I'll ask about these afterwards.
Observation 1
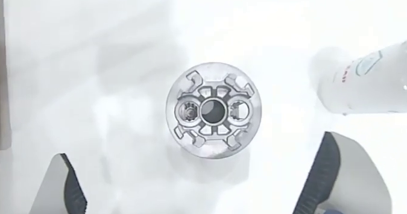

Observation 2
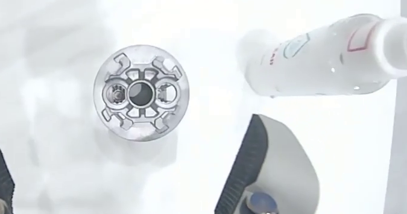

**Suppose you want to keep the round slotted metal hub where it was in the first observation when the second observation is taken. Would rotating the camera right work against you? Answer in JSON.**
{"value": "yes"}

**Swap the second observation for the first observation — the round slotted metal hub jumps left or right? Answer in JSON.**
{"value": "right"}

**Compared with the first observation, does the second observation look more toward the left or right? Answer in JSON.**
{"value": "right"}

